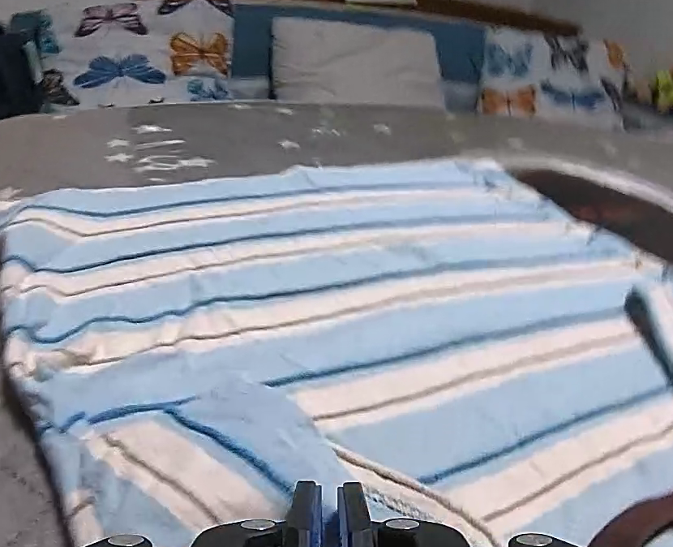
* **distance camera to pixel (110, 59):** 165 centimeters
* **measured depth of pixel (489, 531):** 18 centimeters
* **d(pixel (497, 99), pixel (103, 68)):** 139 centimeters
* **pixel (103, 68) distance to camera:** 164 centimeters
